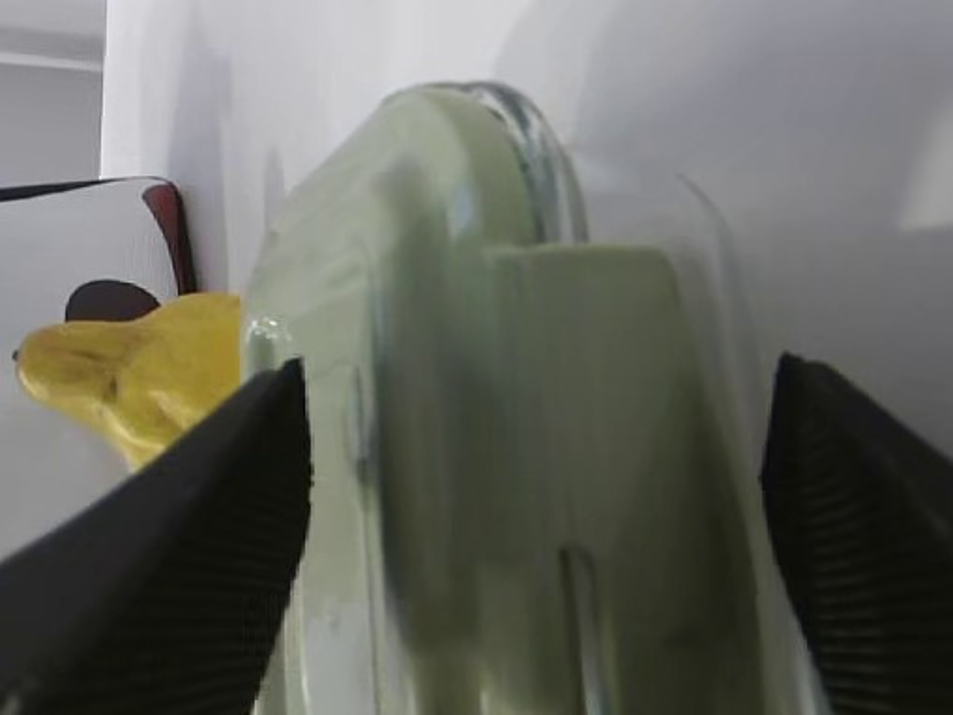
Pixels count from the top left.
Estimate the left/right move needed to align the gripper with the banana at column 141, row 379. (Unit: meters)
left 0.127

How far does the hand need to go straight ahead to be even with the banana at column 141, row 379 in meters? Digits only.
0.162

